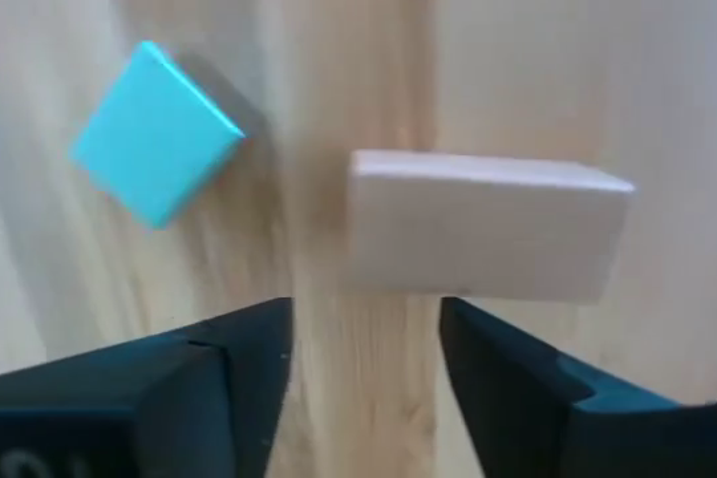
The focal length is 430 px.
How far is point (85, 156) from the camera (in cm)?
10.7
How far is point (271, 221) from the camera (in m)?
0.128
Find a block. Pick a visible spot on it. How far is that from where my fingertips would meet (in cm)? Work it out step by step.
Where the fingertips would meet: at (366, 319), depth ≈ 11.0 cm
Block: at (158, 138), depth ≈ 10.3 cm
Forward = object depth - fingertip depth = 10.3 - 11.0 = -0.7 cm
Right of the fingertips ≈ -5.1 cm
Down from the fingertips ≈ -4.4 cm
Distance = √(forward² + right² + down²) = √((-0.7)² + (-5.1)² + (-4.4)²) = 6.8 cm
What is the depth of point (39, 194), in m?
0.128
